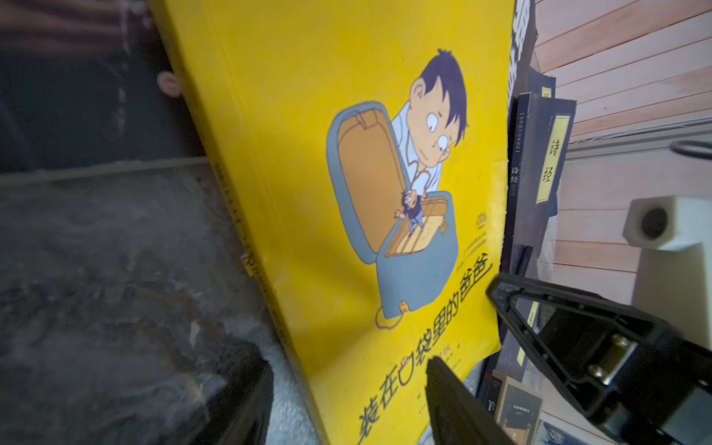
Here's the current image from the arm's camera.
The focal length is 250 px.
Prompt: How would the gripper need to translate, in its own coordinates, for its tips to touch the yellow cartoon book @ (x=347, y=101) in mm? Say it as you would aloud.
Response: left: one millimetre / up: eighty-six millimetres / forward: twenty-seven millimetres

